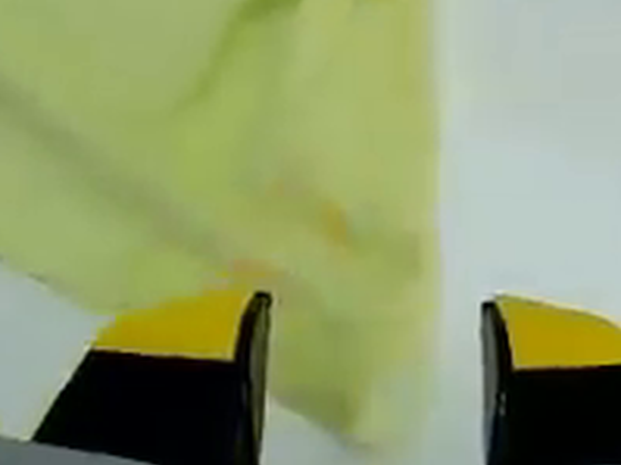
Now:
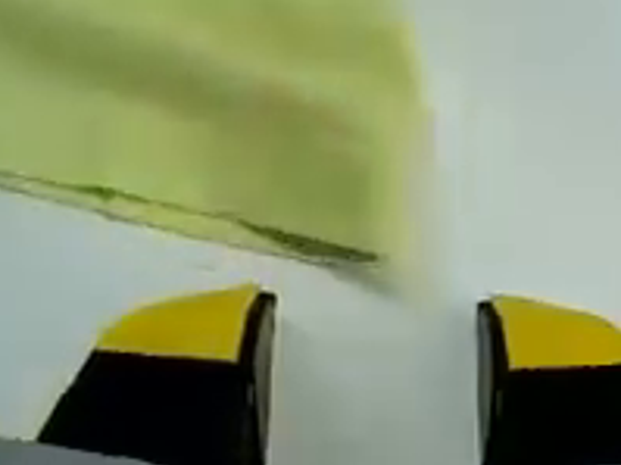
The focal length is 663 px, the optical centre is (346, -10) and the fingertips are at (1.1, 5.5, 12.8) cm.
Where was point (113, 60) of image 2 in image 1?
[165, 208]
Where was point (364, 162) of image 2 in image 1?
[377, 356]
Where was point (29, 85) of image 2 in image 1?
[86, 210]
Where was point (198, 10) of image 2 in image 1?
[248, 177]
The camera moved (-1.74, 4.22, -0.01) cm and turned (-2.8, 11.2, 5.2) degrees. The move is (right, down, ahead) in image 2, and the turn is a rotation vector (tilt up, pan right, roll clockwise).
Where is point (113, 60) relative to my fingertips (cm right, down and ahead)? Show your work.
Match in image 1: (165, 208)
Lens distortion: too large to triangulate
Depth ≈ 16.5 cm
Right of the camera ≈ -6.1 cm
Down from the camera ≈ 1.8 cm
Offset = (right, down, depth) - fingertips = (-6.1, 1.8, 16.5) - (1.1, 5.5, 12.8) = (-7.2, -3.7, 3.7) cm
Between the fingers? no
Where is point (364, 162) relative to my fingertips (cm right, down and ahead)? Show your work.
Match in image 1: (377, 356)
Lens distortion: too large to triangulate
Depth ≈ 14.3 cm
Right of the camera = (x - centre x) × depth / focal length = (364 - 346) × 14.3 / 663 = 0.4 cm
Down from the camera = (y - centre y) × depth / focal length = (162 - (-10)) × 14.3 / 663 = 3.7 cm
Offset = (right, down, depth) - fingertips = (0.4, 3.7, 14.3) - (1.1, 5.5, 12.8) = (-0.7, -1.8, 1.5) cm
Between the fingers? no
